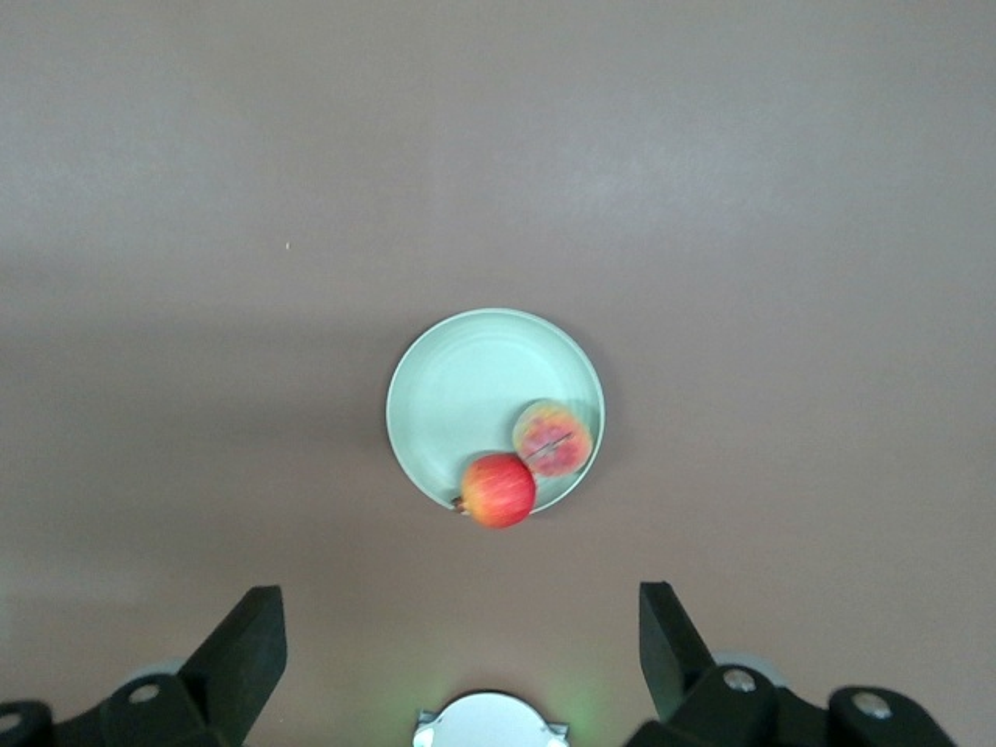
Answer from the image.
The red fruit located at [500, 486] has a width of 76 mm.
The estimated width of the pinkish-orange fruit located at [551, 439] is 77 mm.
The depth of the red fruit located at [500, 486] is 605 mm.
